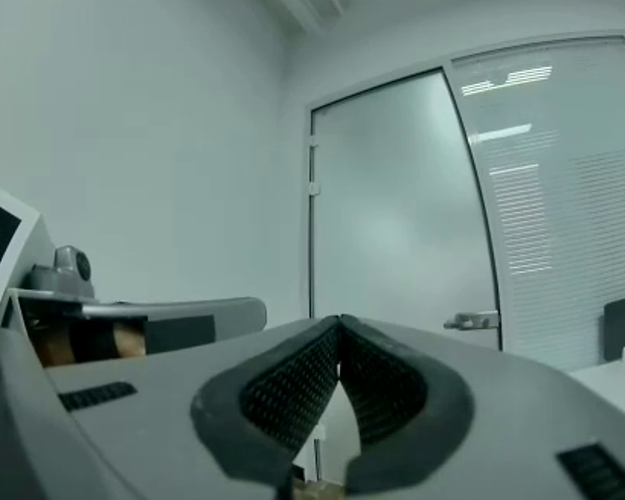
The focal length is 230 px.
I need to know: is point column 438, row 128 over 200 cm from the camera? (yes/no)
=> no
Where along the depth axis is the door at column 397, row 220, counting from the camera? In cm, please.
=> It's about 104.5 cm away.
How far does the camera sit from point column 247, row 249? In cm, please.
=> About 126.3 cm from the camera.
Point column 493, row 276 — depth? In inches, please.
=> The camera is 31.4 in from point column 493, row 276.
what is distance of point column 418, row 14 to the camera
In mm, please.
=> Point column 418, row 14 sits about 960 mm away.
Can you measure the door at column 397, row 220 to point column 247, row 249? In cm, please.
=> Estimated: 79.8 cm.
